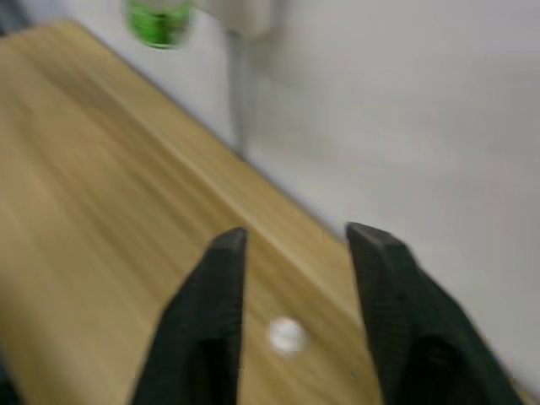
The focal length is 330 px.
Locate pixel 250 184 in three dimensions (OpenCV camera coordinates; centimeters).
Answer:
(-2.5, -2.0, 41.4)

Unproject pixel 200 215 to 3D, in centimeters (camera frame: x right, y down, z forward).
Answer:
(-8.2, 1.8, 38.6)

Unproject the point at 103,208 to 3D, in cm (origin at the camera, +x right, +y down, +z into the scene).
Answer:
(-19.7, 1.0, 38.7)

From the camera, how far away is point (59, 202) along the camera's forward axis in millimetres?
390

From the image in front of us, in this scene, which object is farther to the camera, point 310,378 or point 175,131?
point 175,131

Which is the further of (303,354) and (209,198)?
(209,198)

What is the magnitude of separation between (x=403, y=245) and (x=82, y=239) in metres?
0.374

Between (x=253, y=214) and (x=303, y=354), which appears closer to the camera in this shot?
(x=303, y=354)

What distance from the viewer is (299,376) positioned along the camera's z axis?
11.38 inches

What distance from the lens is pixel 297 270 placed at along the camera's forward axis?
35.0cm

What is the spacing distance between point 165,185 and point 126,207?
53 mm

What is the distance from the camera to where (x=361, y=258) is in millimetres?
87

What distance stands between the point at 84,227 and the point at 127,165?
96 mm

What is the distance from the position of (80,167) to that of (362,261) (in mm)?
433

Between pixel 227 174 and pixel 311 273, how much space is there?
165 mm

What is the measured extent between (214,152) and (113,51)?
314mm

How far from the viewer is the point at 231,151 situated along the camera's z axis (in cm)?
44.6

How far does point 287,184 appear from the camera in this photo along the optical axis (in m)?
0.440

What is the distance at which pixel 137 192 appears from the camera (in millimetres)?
402

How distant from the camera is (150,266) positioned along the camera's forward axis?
1.141 feet

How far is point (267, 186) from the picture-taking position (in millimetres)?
412
